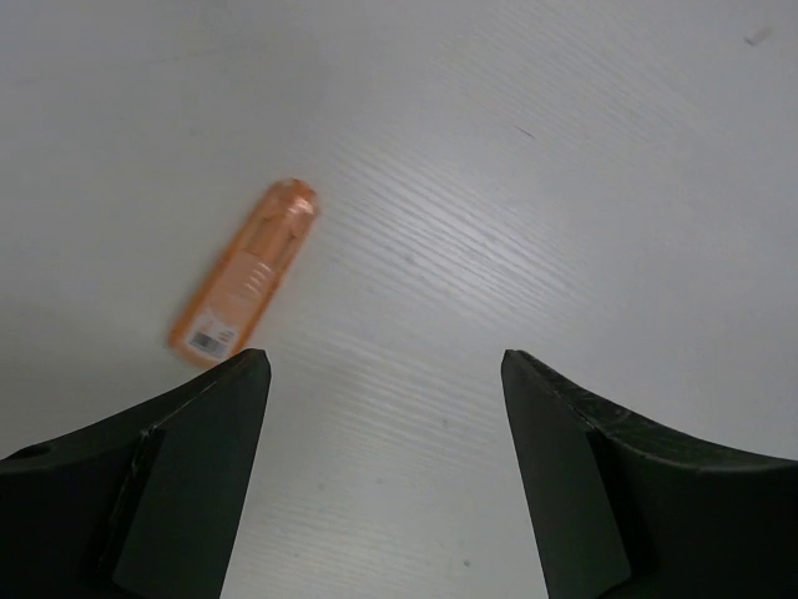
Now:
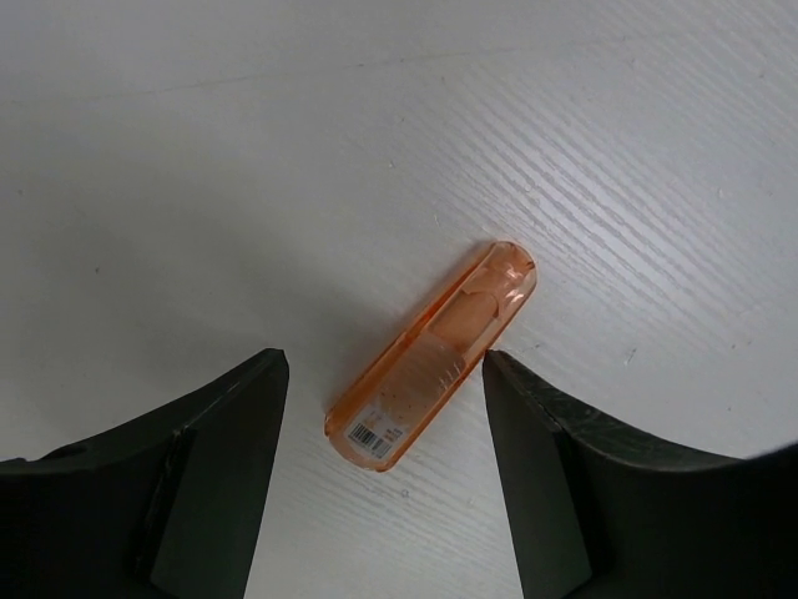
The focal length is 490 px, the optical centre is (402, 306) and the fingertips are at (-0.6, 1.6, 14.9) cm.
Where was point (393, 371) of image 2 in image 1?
[217, 285]
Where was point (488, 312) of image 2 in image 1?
[286, 232]
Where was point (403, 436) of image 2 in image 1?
[235, 336]
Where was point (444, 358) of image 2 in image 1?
[257, 269]
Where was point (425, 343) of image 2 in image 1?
[241, 260]
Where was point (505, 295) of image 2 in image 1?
[297, 217]
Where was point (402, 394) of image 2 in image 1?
[228, 301]
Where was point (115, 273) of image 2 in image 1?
out of view
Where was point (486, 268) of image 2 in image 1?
[277, 199]
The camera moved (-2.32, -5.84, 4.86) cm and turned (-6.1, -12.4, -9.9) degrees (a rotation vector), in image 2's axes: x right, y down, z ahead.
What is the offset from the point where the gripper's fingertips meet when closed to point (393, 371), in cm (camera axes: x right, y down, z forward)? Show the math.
Match in image 1: (217, 285)
Lens distortion: small
Without the rotation = (217, 285) rotated by (6.1, 12.4, 9.9) degrees = (339, 213)
Shift in y = 213 - 371 = -158 px
Pixels from centre = 213 - 306 = -93 px
Depth = (focal length · move down - pixels from centre · move ahead) / shift = (490 · (-5.84) - (-93) · 4.86) / (-158) = (-2861.6 - (-451.98)) / (-158) = -2409.62 / (-158) = 15.3 cm
Right of the camera = (x - centre x) · depth / focal length = (393 - 402) · 15.3 / 490 = -0.3 cm
Down from the camera = (y - centre y) · depth / focal length = (371 - 306) · 15.3 / 490 = 2.0 cm
Offset = (right, down, depth) - fingertips = (-0.3, 2.0, 15.3) - (-0.6, 1.6, 14.9) = (0.3, 0.4, 0.4) cm
Would closing now pinch that exact spot? yes
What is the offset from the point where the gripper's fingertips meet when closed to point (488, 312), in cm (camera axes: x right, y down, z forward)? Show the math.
Match in image 1: (286, 232)
Lens distortion: small
Without the rotation = (286, 232) rotated by (6.1, 12.4, 9.9) degrees = (411, 170)
Shift in y = 170 - 312 = -142 px
Pixels from centre = 170 - 306 = -136 px
Depth = (focal length · move down - pixels from centre · move ahead) / shift = (490 · (-5.84) - (-136) · 4.86) / (-142) = (-2861.6 - (-660.96)) / (-142) = -2200.64 / (-142) = 15.5 cm
Right of the camera = (x - centre x) · depth / focal length = (488 - 402) · 15.5 / 490 = 2.7 cm
Down from the camera = (y - centre y) · depth / focal length = (312 - 306) · 15.5 / 490 = 0.2 cm
Offset = (right, down, depth) - fingertips = (2.7, 0.2, 15.5) - (-0.6, 1.6, 14.9) = (3.3, -1.4, 0.6) cm
Would closing now pinch that exact spot? maybe
